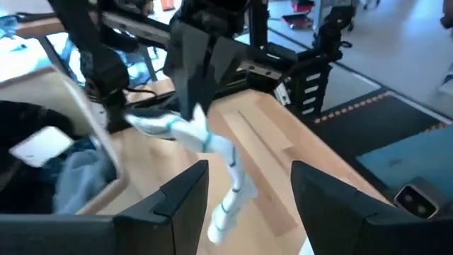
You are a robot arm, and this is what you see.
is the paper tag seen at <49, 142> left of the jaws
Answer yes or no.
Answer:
yes
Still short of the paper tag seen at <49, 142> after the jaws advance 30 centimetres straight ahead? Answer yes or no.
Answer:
no
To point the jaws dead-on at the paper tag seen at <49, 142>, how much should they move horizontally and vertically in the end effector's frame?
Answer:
left by 23.4 centimetres, then down by 5.5 centimetres
